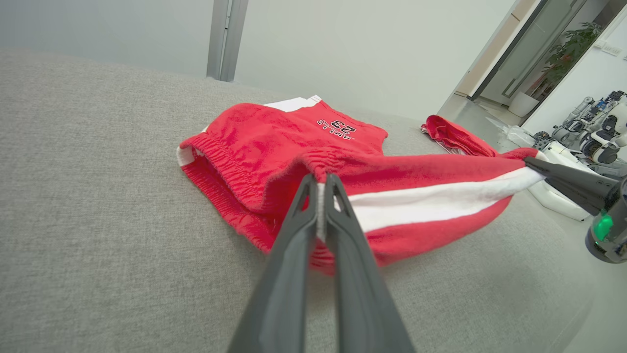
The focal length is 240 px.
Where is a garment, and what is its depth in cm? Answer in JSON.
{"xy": [275, 146], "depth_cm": 24.2}
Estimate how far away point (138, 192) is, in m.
0.174
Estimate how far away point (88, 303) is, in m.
0.121
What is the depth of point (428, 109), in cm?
109.0
